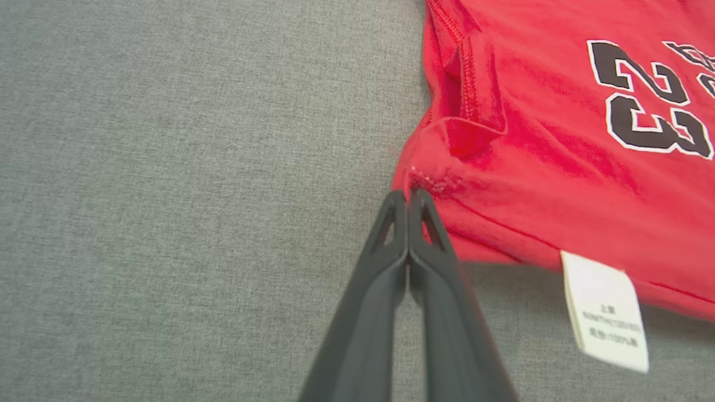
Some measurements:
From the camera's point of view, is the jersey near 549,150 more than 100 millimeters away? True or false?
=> true
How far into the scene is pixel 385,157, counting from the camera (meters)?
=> It's 0.190 meters away.
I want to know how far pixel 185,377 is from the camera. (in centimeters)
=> Roughly 15.5 centimeters.
